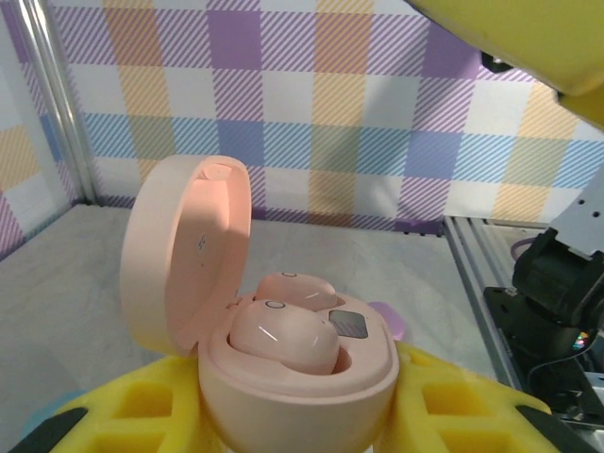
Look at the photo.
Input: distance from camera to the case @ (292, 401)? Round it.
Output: 5 centimetres
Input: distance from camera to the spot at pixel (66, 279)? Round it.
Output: 54 centimetres
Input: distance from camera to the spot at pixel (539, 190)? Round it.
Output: 67 centimetres
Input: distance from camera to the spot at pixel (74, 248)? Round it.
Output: 60 centimetres
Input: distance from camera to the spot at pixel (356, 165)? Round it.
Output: 69 centimetres
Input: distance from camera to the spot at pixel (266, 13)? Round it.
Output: 58 centimetres
